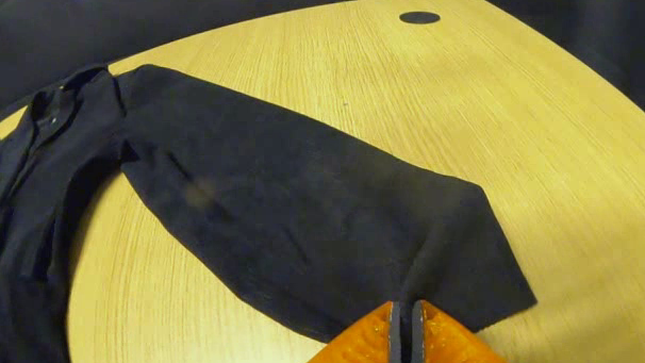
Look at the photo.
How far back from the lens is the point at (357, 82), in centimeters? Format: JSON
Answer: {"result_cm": 31.6}
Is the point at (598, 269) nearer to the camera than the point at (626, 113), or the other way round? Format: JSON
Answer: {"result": "point at (598, 269)"}
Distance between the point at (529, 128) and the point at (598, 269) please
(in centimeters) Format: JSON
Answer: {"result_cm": 13.8}
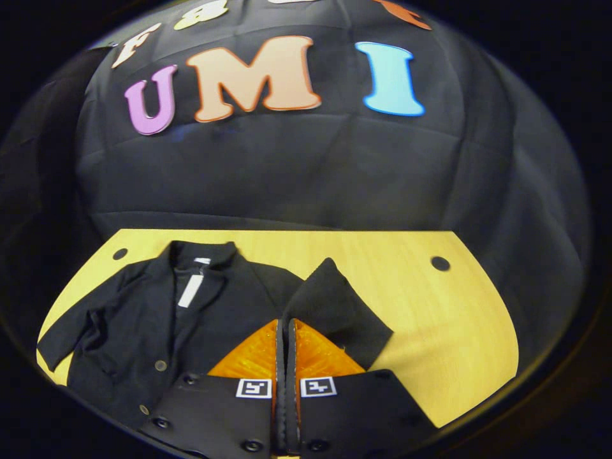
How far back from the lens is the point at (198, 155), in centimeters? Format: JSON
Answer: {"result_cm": 60.0}
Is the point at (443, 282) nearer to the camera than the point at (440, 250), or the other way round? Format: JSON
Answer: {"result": "point at (443, 282)"}
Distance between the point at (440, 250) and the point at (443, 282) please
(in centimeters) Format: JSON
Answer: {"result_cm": 17.5}
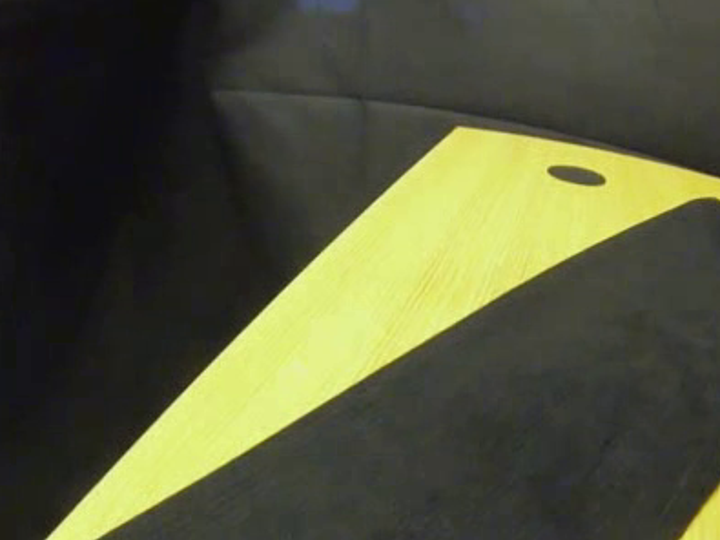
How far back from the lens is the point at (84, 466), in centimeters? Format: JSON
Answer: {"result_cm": 60.3}
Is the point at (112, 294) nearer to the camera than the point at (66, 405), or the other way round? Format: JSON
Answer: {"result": "point at (66, 405)"}
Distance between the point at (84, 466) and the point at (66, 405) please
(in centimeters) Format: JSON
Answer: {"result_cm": 9.2}
